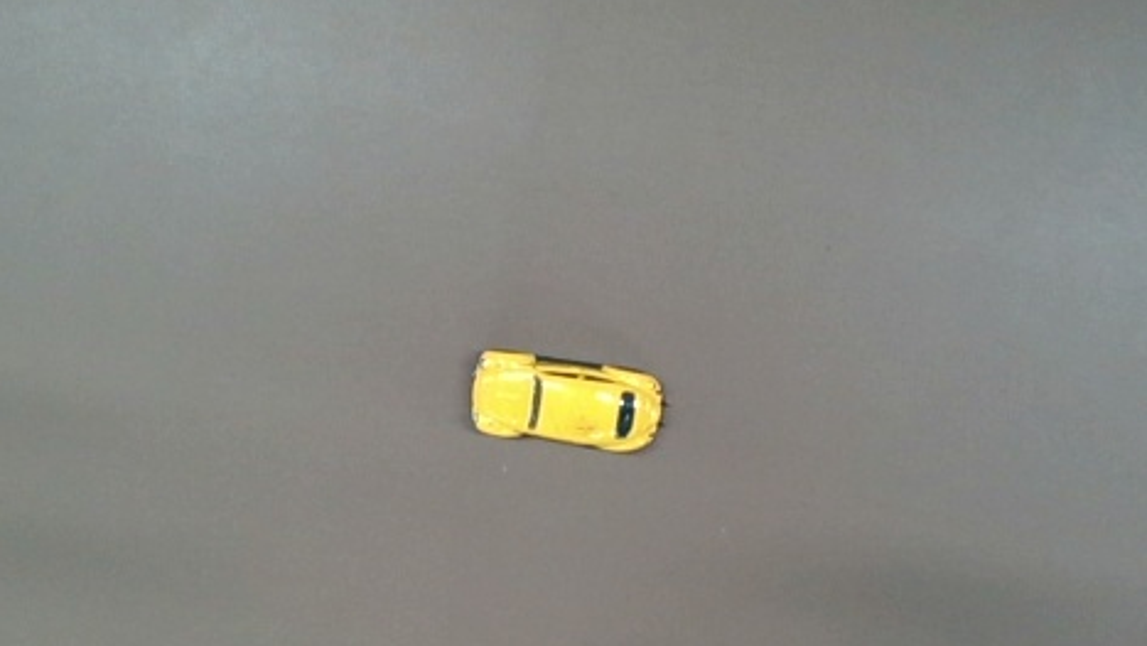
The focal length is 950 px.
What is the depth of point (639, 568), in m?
0.57
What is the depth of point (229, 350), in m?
0.55
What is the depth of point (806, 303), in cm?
53.1
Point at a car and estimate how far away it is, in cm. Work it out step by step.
Location: (568, 399)
Opposite edges: (470, 389), (662, 417)
Apparent size = √((662 − 470)² + (417 − 389)²) = 194 px
Physical size ≈ 10.7 cm
Distance = focal length × physical size ÷ apparent size = 950 × 10.7 ÷ 194 = 52.4 cm
